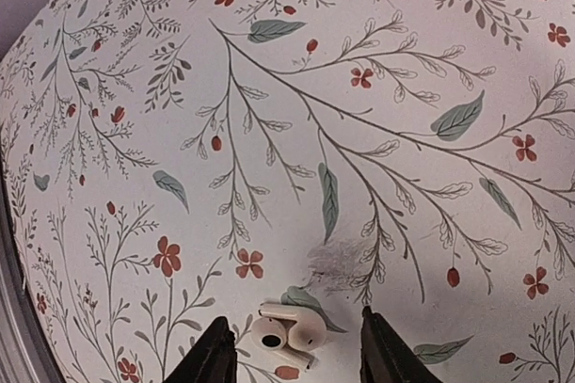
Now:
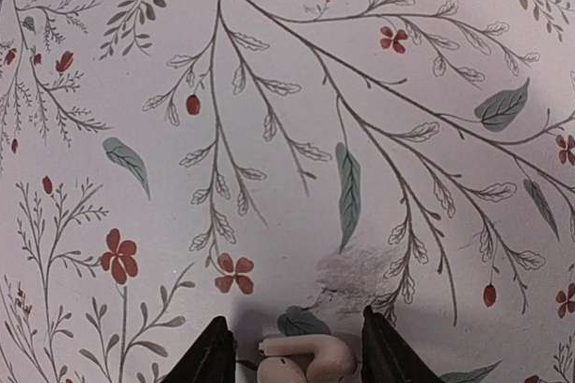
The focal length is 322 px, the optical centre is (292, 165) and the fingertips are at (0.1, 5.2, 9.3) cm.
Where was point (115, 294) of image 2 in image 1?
[164, 284]
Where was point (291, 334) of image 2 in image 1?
[286, 305]
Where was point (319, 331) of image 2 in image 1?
[311, 305]
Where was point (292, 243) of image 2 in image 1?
[289, 238]
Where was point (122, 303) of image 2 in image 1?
[169, 291]
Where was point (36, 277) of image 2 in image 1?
[101, 278]
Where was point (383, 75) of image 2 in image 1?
[353, 108]
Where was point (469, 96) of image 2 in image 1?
[425, 114]
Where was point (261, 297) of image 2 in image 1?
[268, 280]
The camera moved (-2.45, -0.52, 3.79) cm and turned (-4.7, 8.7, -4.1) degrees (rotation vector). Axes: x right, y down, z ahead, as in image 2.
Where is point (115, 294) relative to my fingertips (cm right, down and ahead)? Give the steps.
Match in image 1: (164, 284)
Lens distortion: too large to triangulate
Estimated depth ≈ 10.3 cm
Right of the camera ≈ -6.8 cm
Down from the camera ≈ 4.9 cm
From the fingertips = (right, down, depth) - fingertips = (-6.8, 4.9, 10.3) - (0.1, 5.2, 9.3) = (-6.9, -0.3, 1.0) cm
Between the fingers? no
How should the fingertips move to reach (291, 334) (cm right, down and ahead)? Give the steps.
Match in image 1: (286, 305)
Lens distortion: noticeable, but triangulation still works here
With the camera's turn undone = (286, 305) rotated by (4.7, -8.7, 4.1) degrees = (229, 274)
Parallax in x = 229 - 291 = -62 px
Pixels from centre = 229 - 292 = -63 px
Depth = (focal length · move right - pixels from centre · move ahead) / parallax = (322 · (-2.45) - (-63) · 3.79) / (-62) = (-788.9 - (-238.77)) / (-62) = -550.13 / (-62) = 8.9 cm
Right of the camera ≈ 0.0 cm
Down from the camera ≈ 5.1 cm
From the fingertips = (right, down, depth) - fingertips = (0.0, 5.1, 8.9) - (0.1, 5.2, 9.3) = (-0.1, -0.1, -0.4) cm
Between the fingers? yes
